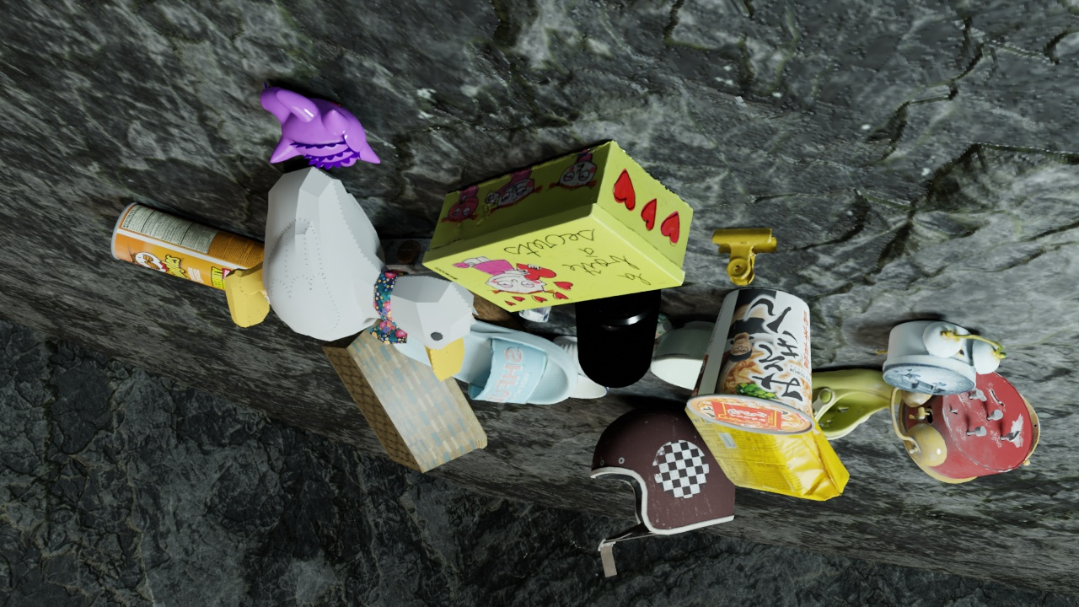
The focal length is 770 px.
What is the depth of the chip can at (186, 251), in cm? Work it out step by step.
Edges: (117, 219), (260, 264)
Physical size across the line of sight ≈ 19.3 cm
Size in the image = √((260 − 117)² + (264 − 219)²) = 150 px
Depth = focal length × physical size ÷ size in the image = 770 × 19.3 ÷ 150 = 99.1 cm
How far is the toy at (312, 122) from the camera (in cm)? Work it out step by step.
Edges: (261, 92), (379, 162)
Physical size across the line of sight ≈ 11.3 cm
Size in the image = √((379 − 261)² + (162 − 92)²) = 137 px
Depth = focal length × physical size ÷ size in the image = 770 × 11.3 ÷ 137 = 63.5 cm
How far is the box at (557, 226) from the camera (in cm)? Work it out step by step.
Edges: (422, 259), (692, 216)
Physical size across the line of sight ≈ 24.3 cm
Size in the image = √((692 − 422)² + (259 − 216)²) = 273 px
Depth = focal length × physical size ÷ size in the image = 770 × 24.3 ÷ 273 = 68.5 cm
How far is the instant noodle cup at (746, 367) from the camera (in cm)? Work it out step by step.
Edges: (731, 292), (811, 427)
Physical size across the line of sight ≈ 16.0 cm
Size in the image = √((811 − 731)² + (427 − 292)²) = 157 px
Depth = focal length × physical size ÷ size in the image = 770 × 16.0 ÷ 157 = 78.5 cm
